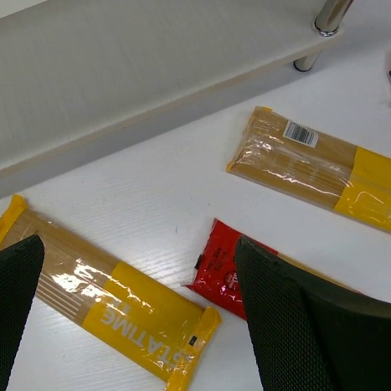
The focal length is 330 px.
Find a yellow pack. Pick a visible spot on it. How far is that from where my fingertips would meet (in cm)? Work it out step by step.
Where the fingertips would meet: pixel (136, 240), depth ≈ 14.9 cm
Yellow pack: pixel (107, 305), depth ≈ 35.1 cm
Forward = object depth - fingertip depth = 35.1 - 14.9 = 20.2 cm
Right of the fingertips ≈ -3.9 cm
Down from the fingertips ≈ 9.2 cm
Distance = sqrt(forward^2 + right^2 + down^2) = sqrt(20.2^2 + (-3.9)^2 + 9.2^2) = 22.5 cm
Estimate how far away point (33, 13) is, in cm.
40.6
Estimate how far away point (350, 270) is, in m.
0.366
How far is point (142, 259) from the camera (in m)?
0.387
